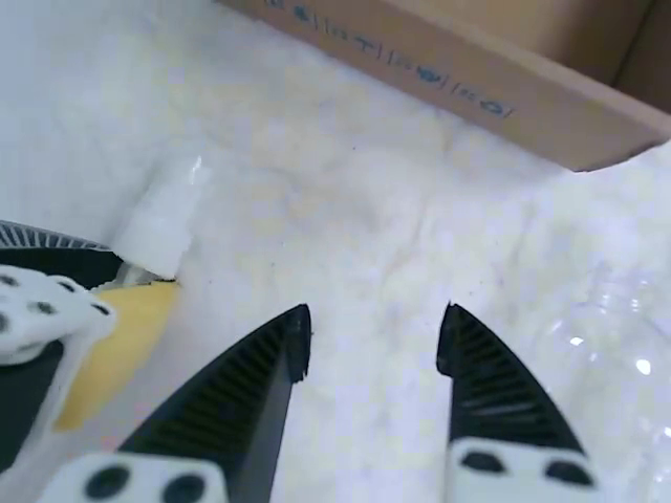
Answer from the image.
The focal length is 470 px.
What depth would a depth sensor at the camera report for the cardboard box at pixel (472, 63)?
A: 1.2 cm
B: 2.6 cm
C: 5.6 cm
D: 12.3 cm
D
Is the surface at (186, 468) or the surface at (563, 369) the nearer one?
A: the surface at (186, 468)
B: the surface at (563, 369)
A
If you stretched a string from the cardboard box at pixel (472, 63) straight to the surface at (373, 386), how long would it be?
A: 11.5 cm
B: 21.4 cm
A
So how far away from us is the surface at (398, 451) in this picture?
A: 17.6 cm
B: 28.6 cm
A
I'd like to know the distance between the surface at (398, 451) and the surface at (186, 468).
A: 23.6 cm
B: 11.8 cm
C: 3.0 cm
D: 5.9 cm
B
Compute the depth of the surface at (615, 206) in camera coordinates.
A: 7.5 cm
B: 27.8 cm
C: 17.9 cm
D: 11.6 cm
C
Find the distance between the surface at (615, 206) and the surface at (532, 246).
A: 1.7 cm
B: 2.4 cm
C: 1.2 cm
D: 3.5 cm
D
